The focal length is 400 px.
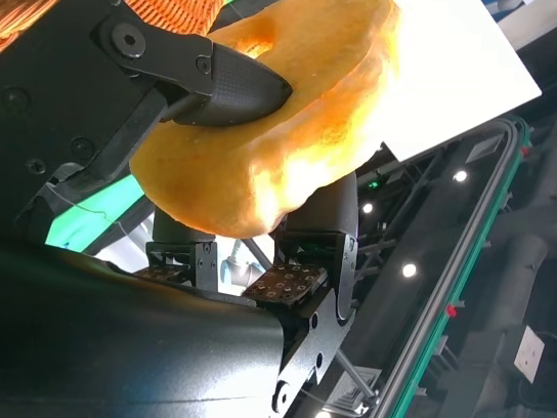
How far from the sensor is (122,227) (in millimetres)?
1249

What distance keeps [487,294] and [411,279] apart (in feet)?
2.786

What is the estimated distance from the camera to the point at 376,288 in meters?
4.135

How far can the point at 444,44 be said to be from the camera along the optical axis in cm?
220.1

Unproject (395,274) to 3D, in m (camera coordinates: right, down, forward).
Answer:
(1.211, 0.672, 4.062)

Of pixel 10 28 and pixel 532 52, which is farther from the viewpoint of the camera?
pixel 532 52

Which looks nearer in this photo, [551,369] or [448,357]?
[551,369]

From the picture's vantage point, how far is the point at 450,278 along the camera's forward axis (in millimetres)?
3195

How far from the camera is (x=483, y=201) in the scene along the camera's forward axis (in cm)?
360.2

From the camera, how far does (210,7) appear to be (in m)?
0.391

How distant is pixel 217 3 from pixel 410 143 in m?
2.647

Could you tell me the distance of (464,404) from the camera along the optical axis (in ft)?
8.284

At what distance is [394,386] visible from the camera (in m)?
2.743

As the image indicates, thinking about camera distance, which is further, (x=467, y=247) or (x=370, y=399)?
(x=467, y=247)

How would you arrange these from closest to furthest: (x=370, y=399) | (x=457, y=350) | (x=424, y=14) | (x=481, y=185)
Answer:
(x=370, y=399) → (x=424, y=14) → (x=457, y=350) → (x=481, y=185)

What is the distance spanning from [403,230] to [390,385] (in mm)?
2338

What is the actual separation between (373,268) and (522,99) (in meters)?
2.789

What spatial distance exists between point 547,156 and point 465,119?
70.19 inches

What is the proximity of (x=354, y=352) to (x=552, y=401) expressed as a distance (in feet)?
5.319

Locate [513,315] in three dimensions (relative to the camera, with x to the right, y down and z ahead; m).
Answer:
(1.677, 0.757, 2.756)

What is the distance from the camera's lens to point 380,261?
466.8 centimetres

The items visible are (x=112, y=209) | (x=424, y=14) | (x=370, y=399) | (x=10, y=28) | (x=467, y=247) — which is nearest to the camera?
(x=10, y=28)

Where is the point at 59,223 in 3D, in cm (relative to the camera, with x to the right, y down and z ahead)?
(-42.3, 2.9, 77.5)
